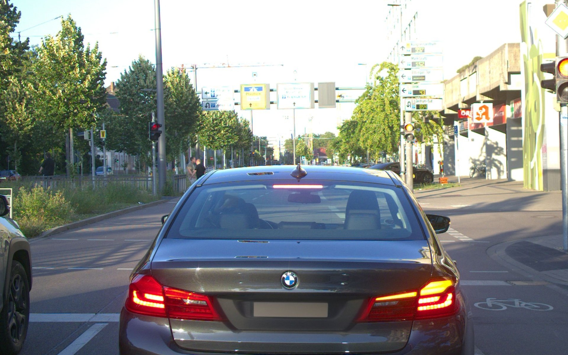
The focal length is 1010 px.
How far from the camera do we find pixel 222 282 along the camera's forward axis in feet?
14.9

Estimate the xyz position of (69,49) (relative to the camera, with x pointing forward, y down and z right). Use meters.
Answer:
(34.40, -4.20, -7.24)

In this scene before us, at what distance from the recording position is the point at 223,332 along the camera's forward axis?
4567mm

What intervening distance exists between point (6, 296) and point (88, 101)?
1103 inches

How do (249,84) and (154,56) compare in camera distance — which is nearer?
(154,56)

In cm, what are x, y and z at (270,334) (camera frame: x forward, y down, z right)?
(457, 72, -5)

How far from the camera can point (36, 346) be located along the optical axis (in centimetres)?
826

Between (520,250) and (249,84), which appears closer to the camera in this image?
(520,250)

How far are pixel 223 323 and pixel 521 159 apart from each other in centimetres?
5229

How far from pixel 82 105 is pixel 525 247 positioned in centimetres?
2052

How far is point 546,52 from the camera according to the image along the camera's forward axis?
1659 inches

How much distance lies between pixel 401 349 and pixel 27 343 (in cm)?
421

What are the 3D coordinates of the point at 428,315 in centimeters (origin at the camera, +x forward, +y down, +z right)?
(460, 64, 67)

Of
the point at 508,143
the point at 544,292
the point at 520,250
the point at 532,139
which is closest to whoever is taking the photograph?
the point at 544,292

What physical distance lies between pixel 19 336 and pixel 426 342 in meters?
4.16

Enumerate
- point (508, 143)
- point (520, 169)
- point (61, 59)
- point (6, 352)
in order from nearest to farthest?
1. point (6, 352)
2. point (61, 59)
3. point (520, 169)
4. point (508, 143)

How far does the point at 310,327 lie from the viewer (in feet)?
15.1

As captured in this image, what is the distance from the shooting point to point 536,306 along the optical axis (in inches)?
422

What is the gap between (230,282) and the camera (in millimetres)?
4539

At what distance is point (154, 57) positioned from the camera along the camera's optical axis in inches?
2059

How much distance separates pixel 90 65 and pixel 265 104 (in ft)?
134

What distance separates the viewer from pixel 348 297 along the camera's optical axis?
14.9ft

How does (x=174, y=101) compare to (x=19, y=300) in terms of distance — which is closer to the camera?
(x=19, y=300)
